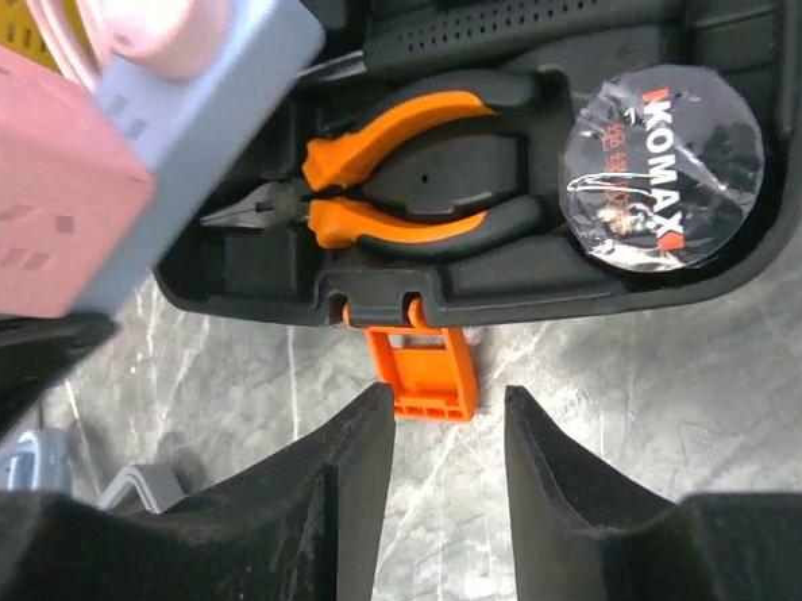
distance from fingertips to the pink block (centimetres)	12.2
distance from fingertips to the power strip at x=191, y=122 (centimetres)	11.4
